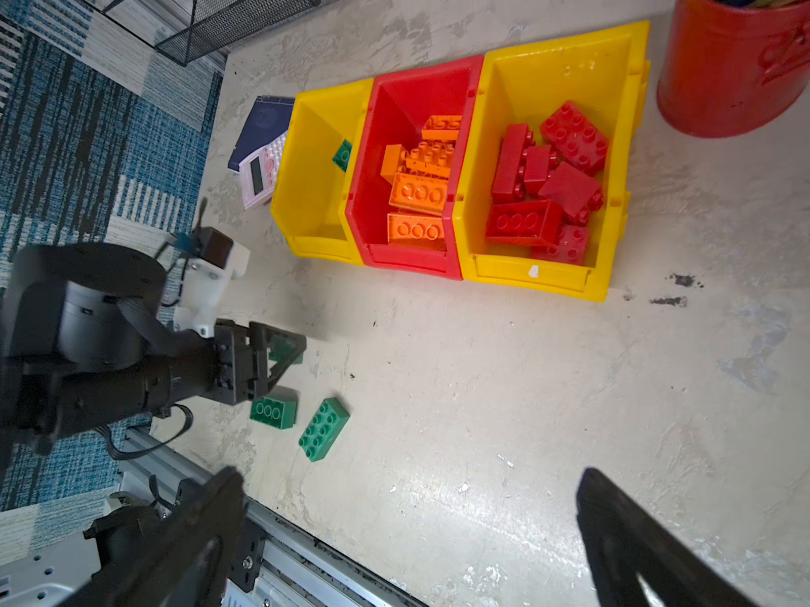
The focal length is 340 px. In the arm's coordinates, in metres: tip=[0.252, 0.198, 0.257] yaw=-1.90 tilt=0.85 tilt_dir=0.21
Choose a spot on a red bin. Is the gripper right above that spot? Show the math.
Red bin: pixel (744, 57)
Where the gripper would land: (547, 420)
Error right in the image ~ 0.145 m
Error up in the image ~ 0.204 m
Image right, in the arm's axes = (cos(yaw), sin(yaw)) = (cos(-1.90), sin(-1.90)) = (-0.323, -0.946)
Image up, in the arm's axes = (-sin(yaw), cos(yaw)) = (0.946, -0.323)
Move = error right * image right + error up * image up = 0.145 * (-0.323, -0.946) + 0.204 * (0.946, -0.323) = (0.146, -0.203) m
Target = tip + move = (0.252, 0.198) + (0.146, -0.203) = (0.398, -0.005) m
Length of the move = sqrt(0.146**2 + (-0.203)**2) = 0.250 m
Lined up (within 0.02 m)? 0.250 >= 0.02, so no
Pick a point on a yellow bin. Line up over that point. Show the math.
Yellow bin: pixel (589, 70)
Where the gripper would land: (547, 420)
Error right in the image ~ 0.067 m
Error up in the image ~ 0.258 m
Image right, in the arm's axes = (cos(yaw), sin(yaw)) = (cos(-1.90), sin(-1.90)) = (-0.323, -0.946)
Image up, in the arm's axes = (-sin(yaw), cos(yaw)) = (0.946, -0.323)
Move = error right * image right + error up * image up = 0.067 * (-0.323, -0.946) + 0.258 * (0.946, -0.323) = (0.222, -0.147) m
Target = tip + move = (0.252, 0.198) + (0.222, -0.147) = (0.474, 0.051) m
Length of the move = sqrt(0.222**2 + (-0.147)**2) = 0.266 m
Lined up already (within 0.02 m)? 0.266 >= 0.02, so no
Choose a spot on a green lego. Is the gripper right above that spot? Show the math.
Green lego: pixel (329, 420)
Where the gripper would land: (547, 420)
Error right in the image ~ -0.233 m
Error up in the image ~ -0.007 m
Image right, in the arm's axes = (cos(yaw), sin(yaw)) = (cos(-1.90), sin(-1.90)) = (-0.323, -0.946)
Image up, in the arm's axes = (-sin(yaw), cos(yaw)) = (0.946, -0.323)
Move = error right * image right + error up * image up = -0.233 * (-0.323, -0.946) + (-0.007) * (0.946, -0.323) = (0.069, 0.223) m
Target = tip + move = (0.252, 0.198) + (0.069, 0.223) = (0.321, 0.421) m
Length of the move = sqrt(0.069**2 + 0.223**2) = 0.233 m
Lined up (within 0.02 m)? 0.233 >= 0.02, so no
